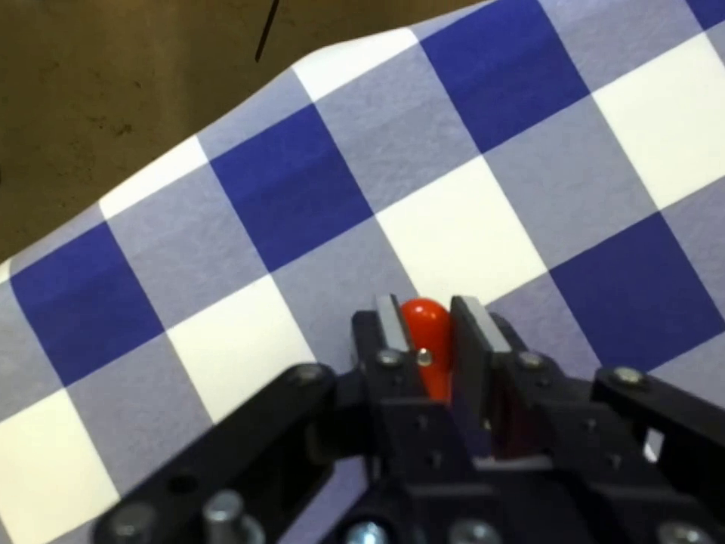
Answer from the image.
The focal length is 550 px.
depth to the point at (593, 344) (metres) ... 0.189
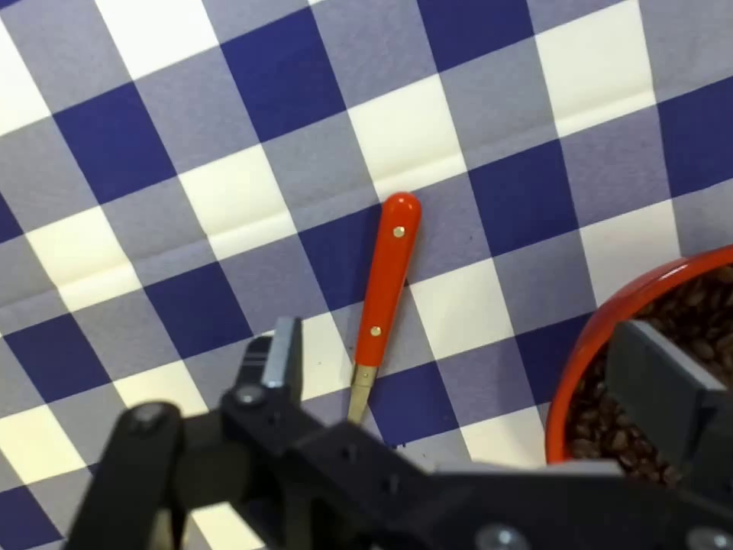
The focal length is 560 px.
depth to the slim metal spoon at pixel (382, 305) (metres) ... 0.262
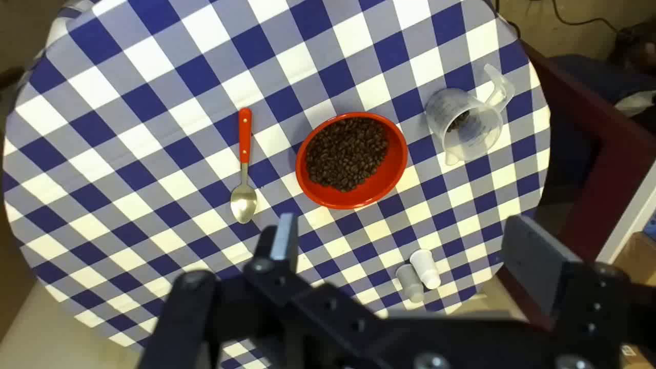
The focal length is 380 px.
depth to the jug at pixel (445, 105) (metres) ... 0.517
